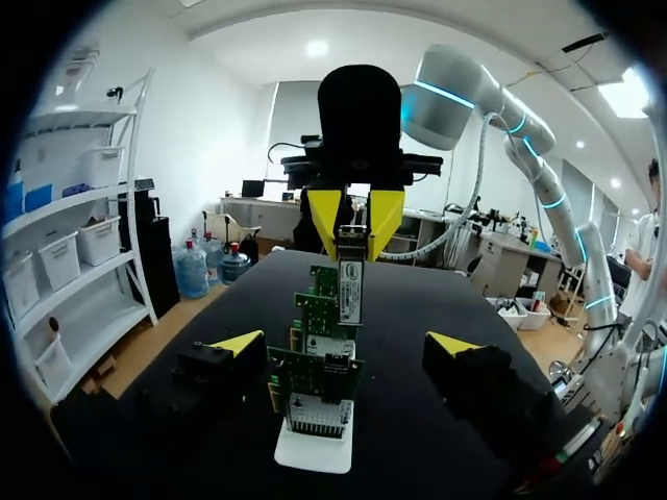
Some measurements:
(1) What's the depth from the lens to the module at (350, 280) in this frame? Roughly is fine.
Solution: 13 centimetres, roughly.
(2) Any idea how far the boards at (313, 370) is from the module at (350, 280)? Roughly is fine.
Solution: Estimated: 7 centimetres.
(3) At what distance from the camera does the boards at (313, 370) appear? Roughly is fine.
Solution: The boards at (313, 370) sit about 13 centimetres away.
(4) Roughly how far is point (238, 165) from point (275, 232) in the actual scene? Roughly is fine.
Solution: It's about 120 centimetres.
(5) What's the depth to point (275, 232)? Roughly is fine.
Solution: Depth: 326 centimetres.
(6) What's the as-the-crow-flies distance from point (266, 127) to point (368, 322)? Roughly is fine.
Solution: The distance is about 340 centimetres.
